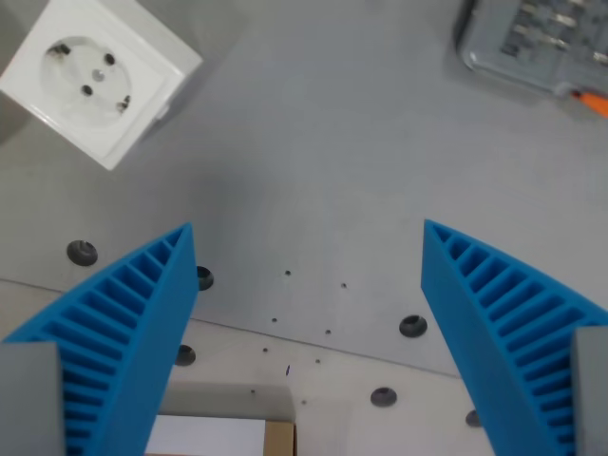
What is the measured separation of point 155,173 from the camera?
1.065 ft

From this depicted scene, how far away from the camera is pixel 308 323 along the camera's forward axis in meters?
0.370

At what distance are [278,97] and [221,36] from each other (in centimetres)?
4.1

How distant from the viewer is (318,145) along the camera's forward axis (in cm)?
31.8

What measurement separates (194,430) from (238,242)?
0.453ft

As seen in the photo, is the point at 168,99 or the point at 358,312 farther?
the point at 358,312

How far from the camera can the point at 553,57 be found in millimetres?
284

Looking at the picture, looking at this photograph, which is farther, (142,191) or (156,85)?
(142,191)

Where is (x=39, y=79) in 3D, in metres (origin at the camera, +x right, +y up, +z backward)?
(-0.117, 0.068, -0.253)

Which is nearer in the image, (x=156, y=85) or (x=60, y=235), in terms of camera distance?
(x=156, y=85)

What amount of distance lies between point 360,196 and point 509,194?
3.36 inches

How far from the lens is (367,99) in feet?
1.007

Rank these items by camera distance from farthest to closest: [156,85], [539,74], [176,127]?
[176,127] → [539,74] → [156,85]

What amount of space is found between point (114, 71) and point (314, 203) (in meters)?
0.128

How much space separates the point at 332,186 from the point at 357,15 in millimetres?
92

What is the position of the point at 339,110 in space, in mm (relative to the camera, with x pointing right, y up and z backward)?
(17, 67, -310)

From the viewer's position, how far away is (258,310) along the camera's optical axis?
36.6 cm

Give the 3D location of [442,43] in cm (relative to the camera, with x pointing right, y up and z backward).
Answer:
(6.9, 9.7, -29.5)

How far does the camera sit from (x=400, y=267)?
35.2 centimetres

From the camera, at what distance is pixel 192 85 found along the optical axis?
0.995ft

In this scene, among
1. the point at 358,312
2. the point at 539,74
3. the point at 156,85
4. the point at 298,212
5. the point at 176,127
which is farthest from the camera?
the point at 358,312

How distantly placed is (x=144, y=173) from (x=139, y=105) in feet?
0.236

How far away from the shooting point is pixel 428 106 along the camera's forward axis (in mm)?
309
